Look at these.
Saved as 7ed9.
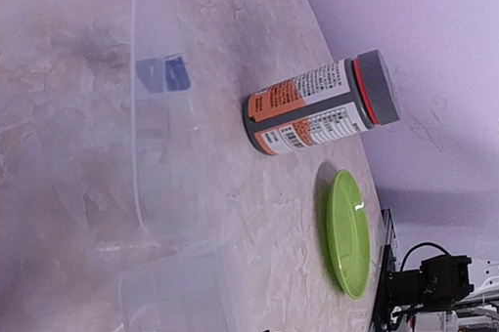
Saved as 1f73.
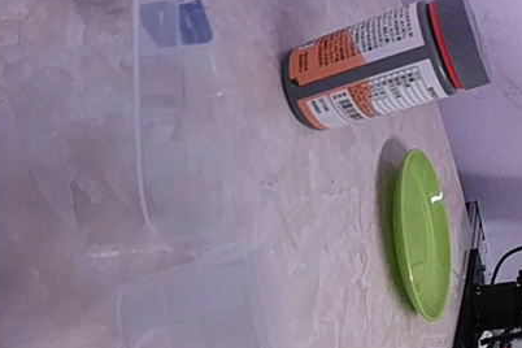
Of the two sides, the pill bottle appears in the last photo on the right.
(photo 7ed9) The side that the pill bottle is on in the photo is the right.
